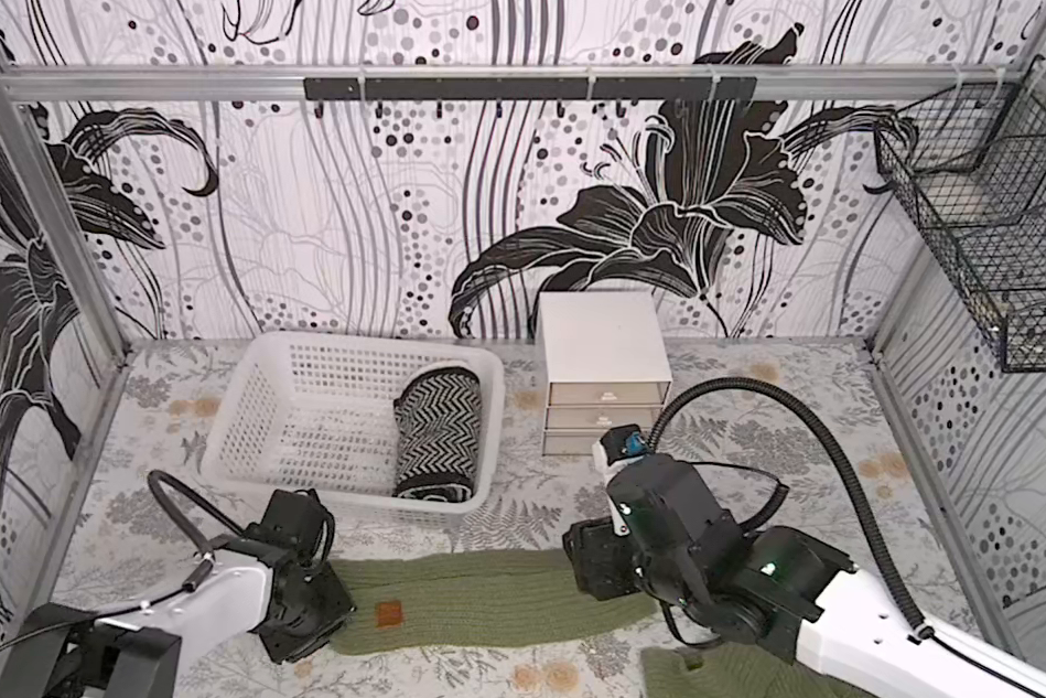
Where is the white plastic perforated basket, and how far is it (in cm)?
(295, 418), 113.3 cm
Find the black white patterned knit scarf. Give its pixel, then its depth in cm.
(439, 408), 102.9 cm
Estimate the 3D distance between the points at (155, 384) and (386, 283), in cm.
37.1
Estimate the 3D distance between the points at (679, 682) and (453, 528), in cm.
32.6
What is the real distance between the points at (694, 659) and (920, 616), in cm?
40.4
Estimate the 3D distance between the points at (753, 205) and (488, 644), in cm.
67.9
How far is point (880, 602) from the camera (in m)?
0.517
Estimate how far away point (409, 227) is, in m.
1.122
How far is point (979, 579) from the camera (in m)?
1.028
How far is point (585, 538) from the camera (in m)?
0.707
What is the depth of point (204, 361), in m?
1.219
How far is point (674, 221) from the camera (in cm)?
111.5
